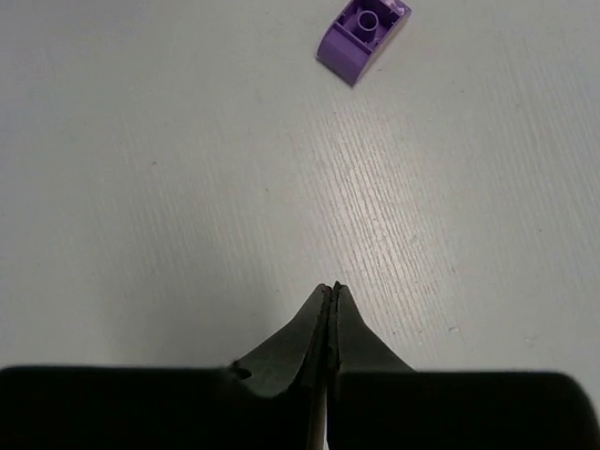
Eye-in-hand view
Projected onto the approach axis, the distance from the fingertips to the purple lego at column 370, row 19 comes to 20.5 cm.
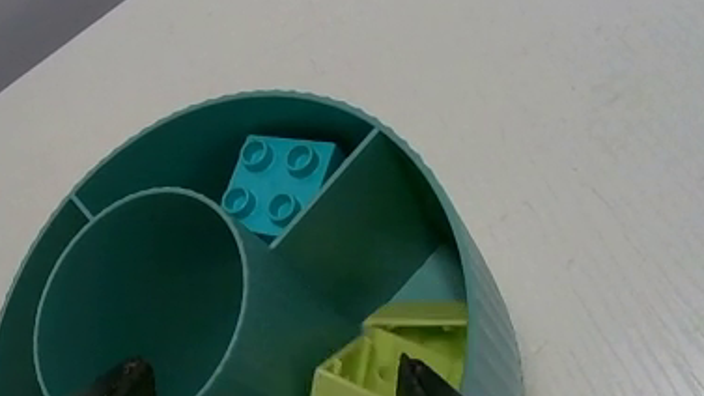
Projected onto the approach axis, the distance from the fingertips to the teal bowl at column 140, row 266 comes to 4.9 cm.
